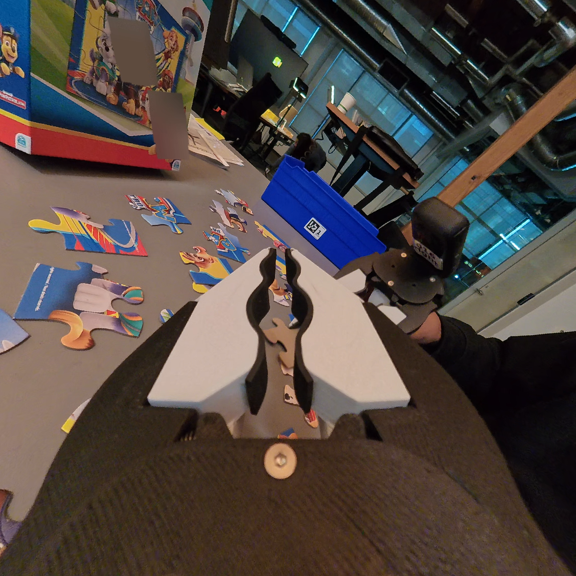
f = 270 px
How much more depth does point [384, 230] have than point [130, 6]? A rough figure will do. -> Point [384, 230] is 244 cm farther back.
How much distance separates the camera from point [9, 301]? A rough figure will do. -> Its depth is about 14 cm.
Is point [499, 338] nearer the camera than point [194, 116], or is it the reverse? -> Point [194, 116] sits closer.
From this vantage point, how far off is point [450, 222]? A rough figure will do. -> 22 cm or so.
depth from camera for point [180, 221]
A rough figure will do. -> Point [180, 221] sits about 30 cm away.
